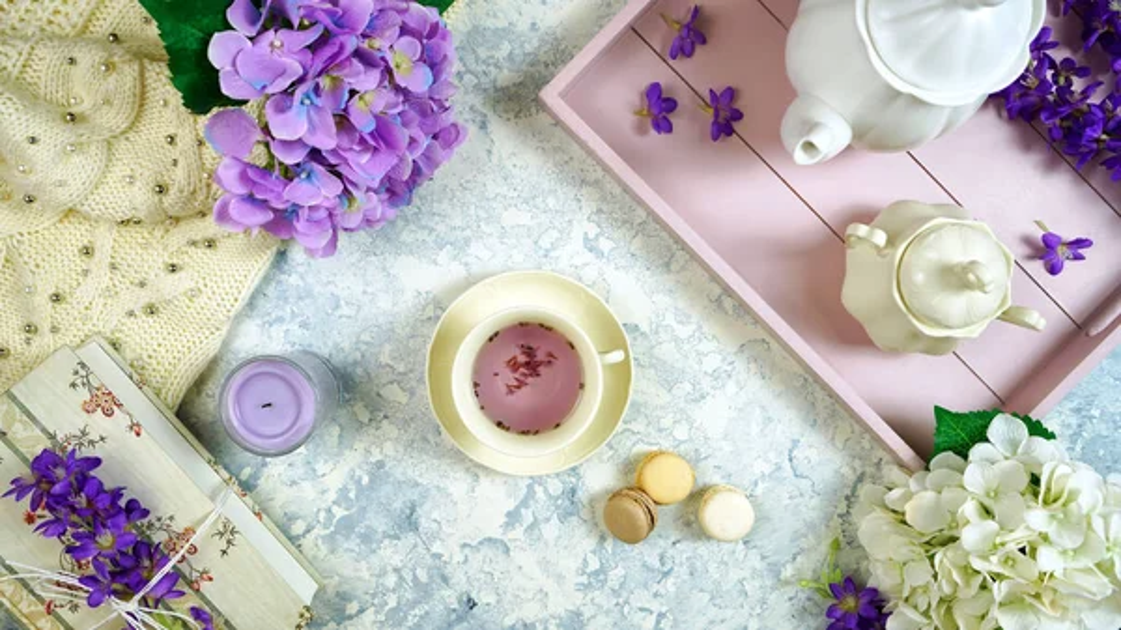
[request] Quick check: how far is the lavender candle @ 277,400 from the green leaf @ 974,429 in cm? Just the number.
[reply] 46.5
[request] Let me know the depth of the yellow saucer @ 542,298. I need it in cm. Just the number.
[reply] 101.0
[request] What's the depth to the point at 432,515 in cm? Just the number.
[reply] 103.7
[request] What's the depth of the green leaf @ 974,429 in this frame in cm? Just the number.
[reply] 97.6
